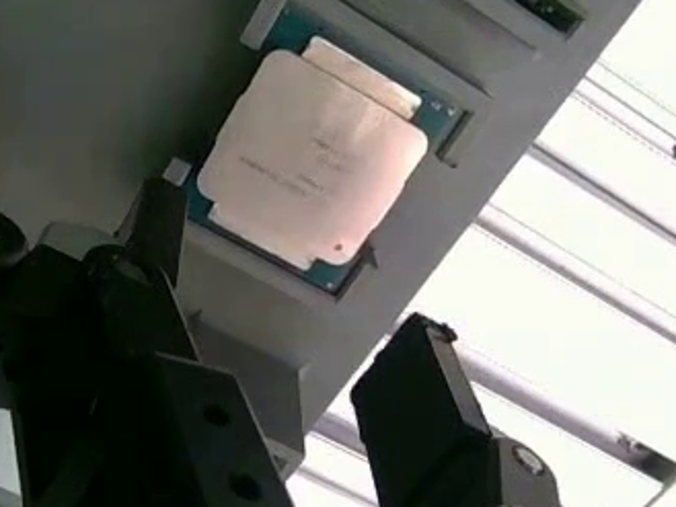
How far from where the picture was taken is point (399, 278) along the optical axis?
21.8 centimetres

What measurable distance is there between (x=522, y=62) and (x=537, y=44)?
23mm

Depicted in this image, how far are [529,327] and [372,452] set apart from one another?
0.355 ft

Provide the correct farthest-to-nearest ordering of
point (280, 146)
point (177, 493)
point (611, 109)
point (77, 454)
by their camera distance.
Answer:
point (611, 109) → point (280, 146) → point (77, 454) → point (177, 493)

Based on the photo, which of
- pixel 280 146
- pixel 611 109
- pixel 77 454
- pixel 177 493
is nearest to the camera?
pixel 177 493

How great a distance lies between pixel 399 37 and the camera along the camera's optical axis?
19.1cm

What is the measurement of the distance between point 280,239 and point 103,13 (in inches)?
2.58

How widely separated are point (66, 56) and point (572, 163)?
128mm

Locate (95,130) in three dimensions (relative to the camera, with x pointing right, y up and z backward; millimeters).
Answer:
(-59, 30, -194)

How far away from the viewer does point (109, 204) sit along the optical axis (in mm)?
202

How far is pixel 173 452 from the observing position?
7.6 centimetres

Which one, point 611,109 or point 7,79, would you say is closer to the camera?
point 7,79

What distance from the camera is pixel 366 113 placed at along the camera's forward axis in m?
0.18

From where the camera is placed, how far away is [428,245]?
0.21m

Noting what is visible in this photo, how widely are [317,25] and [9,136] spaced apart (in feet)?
0.26

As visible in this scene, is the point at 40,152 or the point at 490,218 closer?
the point at 40,152

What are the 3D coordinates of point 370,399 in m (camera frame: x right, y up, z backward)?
(0.006, -0.027, -0.148)

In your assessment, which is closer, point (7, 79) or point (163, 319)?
point (163, 319)

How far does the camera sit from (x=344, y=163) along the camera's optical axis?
188mm

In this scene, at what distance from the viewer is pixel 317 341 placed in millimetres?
224

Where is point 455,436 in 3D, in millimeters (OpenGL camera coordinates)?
(18, -28, -125)

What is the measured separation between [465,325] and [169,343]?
0.15 metres

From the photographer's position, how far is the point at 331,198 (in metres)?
0.19
